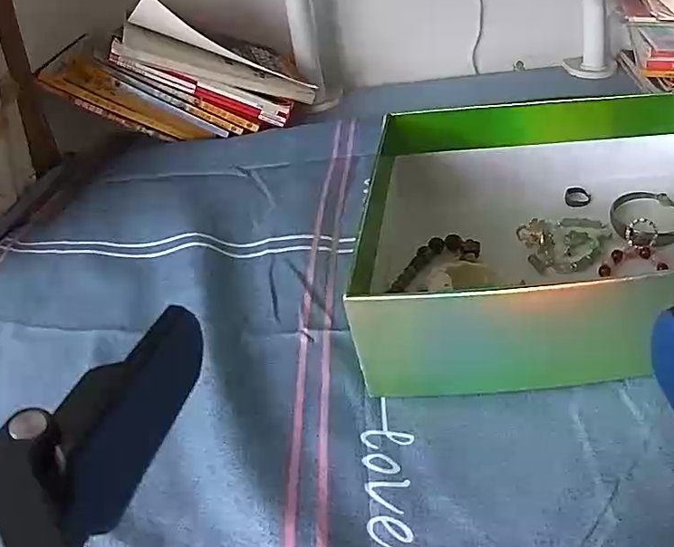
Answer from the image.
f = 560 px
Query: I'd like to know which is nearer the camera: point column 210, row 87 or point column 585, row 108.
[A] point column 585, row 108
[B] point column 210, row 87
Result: [A]
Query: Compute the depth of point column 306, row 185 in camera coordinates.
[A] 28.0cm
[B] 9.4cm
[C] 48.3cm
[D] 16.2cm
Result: [C]
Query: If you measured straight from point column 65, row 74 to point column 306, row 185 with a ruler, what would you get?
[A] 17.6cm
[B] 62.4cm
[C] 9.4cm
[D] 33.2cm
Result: [D]
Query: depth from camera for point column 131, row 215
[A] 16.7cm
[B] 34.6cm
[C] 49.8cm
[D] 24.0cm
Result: [C]
